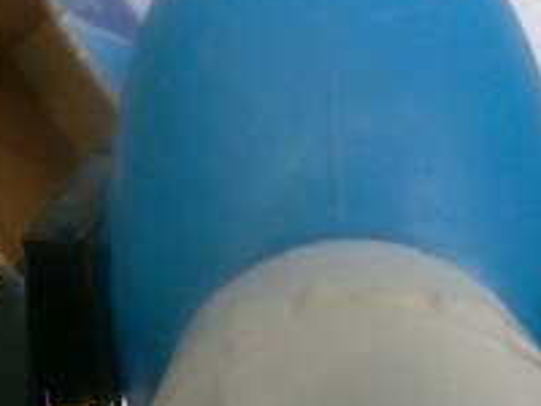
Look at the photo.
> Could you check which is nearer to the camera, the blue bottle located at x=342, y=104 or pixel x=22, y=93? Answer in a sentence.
That's the blue bottle located at x=342, y=104.
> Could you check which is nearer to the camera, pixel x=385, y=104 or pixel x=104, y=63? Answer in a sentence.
That's pixel x=385, y=104.
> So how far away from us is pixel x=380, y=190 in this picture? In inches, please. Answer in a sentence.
I'd estimate 2.6 in.
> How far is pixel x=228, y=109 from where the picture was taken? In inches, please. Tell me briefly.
Estimated at 2.7 in.
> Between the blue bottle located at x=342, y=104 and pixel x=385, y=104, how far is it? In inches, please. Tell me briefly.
Roughly 0.2 in.
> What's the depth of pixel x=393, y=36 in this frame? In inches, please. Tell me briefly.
Close to 2.8 in.
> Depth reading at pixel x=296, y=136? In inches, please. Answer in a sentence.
The depth is 2.6 in.
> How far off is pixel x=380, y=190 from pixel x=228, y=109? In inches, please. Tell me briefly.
Just about 0.8 in.
